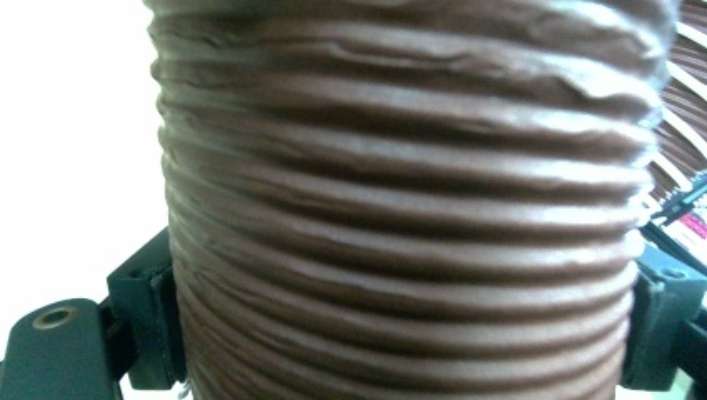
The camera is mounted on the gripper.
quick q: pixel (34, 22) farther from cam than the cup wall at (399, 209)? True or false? True
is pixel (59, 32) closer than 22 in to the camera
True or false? True
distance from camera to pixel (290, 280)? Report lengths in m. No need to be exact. 0.05
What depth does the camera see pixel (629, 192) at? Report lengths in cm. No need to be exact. 5
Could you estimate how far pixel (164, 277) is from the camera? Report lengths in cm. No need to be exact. 7
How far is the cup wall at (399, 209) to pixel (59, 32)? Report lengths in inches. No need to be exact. 13
